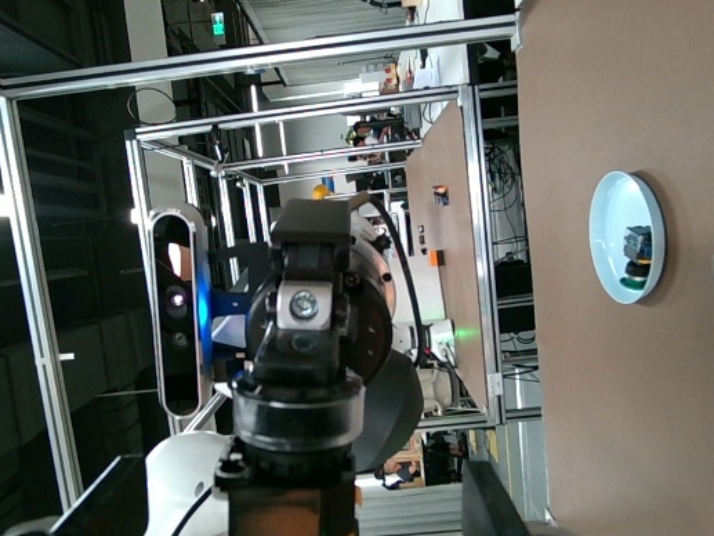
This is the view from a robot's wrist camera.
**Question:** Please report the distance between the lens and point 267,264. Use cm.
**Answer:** Looks like 30.2 centimetres.

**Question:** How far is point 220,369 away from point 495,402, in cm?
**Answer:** approx 187.1 centimetres

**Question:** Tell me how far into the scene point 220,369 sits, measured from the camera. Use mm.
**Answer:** That's 286 millimetres.

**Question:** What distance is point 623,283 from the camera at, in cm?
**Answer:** 75.6 centimetres.

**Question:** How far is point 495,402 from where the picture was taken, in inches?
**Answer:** The camera is 78.9 inches from point 495,402.

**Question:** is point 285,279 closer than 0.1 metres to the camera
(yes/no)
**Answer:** no

